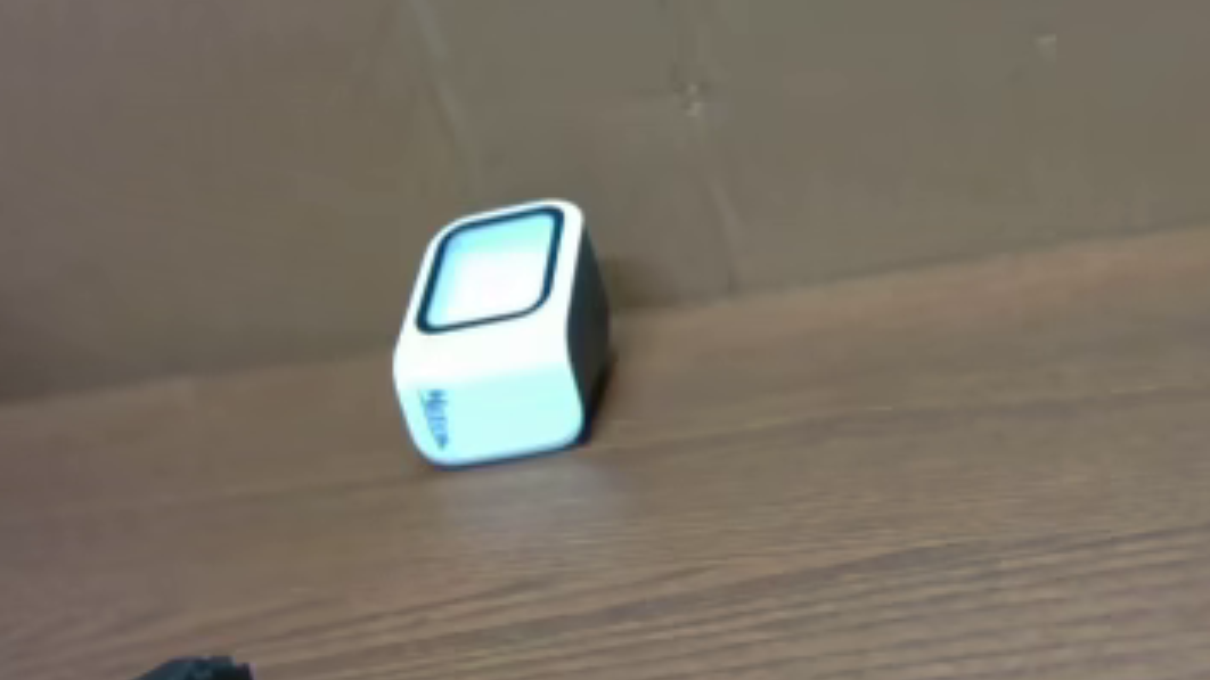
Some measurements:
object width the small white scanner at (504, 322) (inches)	4.0
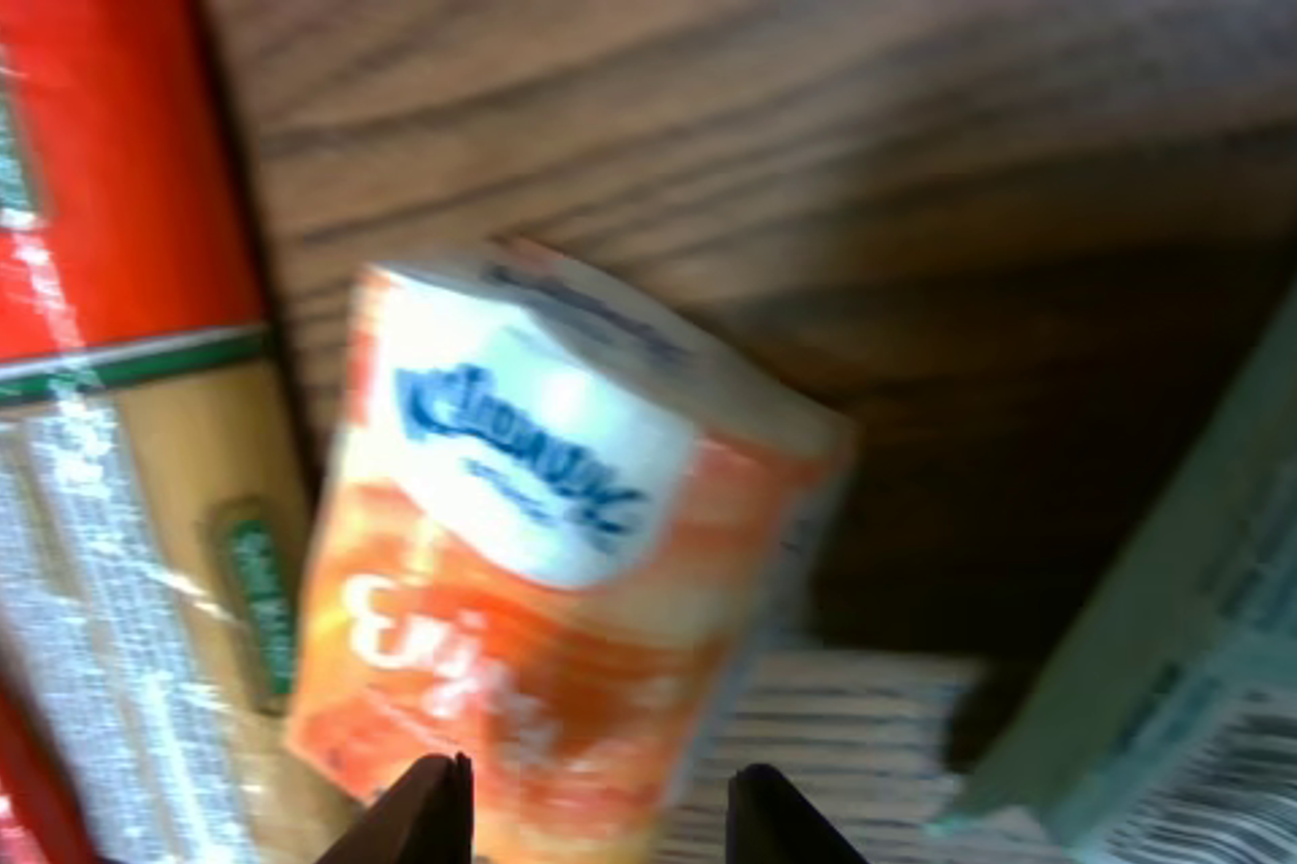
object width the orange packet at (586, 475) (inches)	2.1
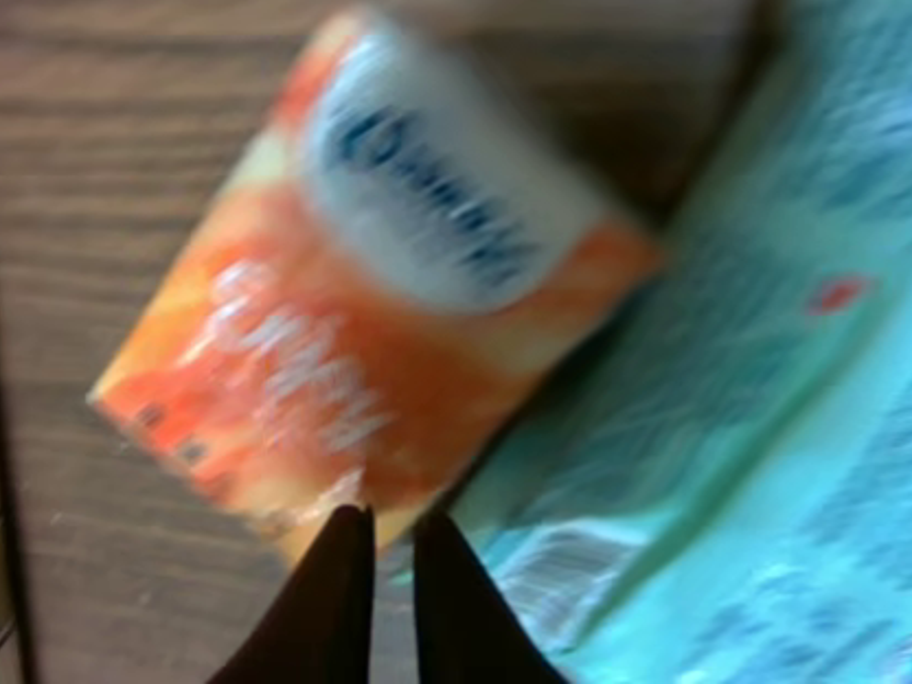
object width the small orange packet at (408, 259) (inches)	1.9
